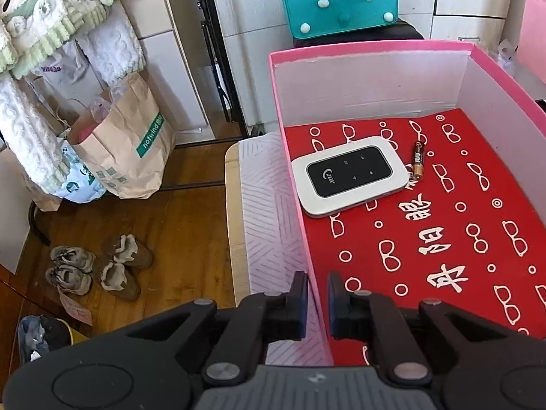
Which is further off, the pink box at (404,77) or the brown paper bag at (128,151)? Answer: The brown paper bag.
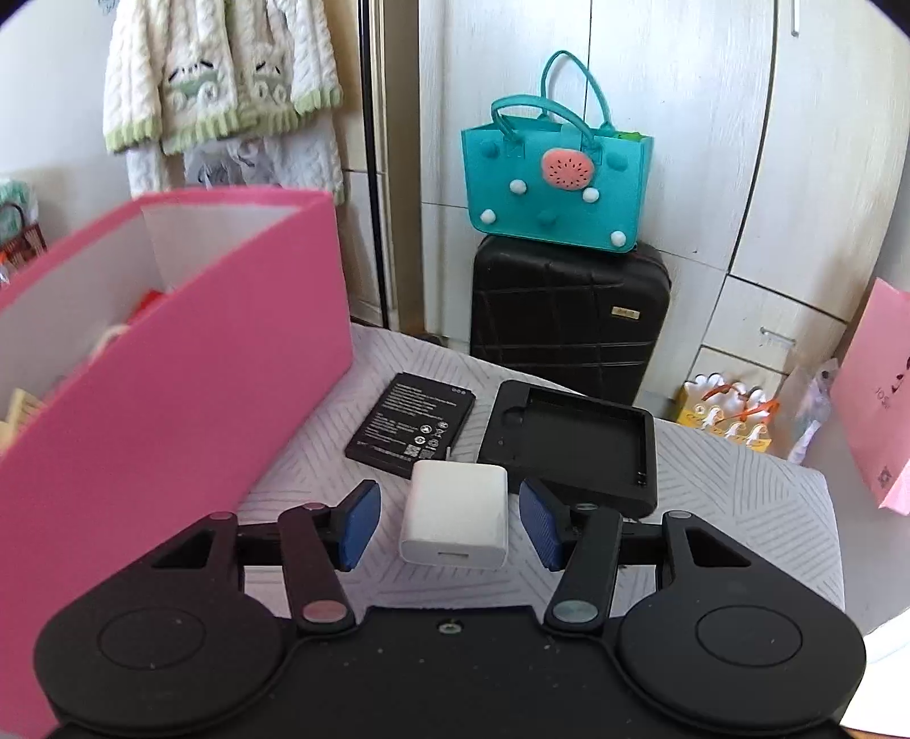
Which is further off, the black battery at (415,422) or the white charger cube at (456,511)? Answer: The black battery.
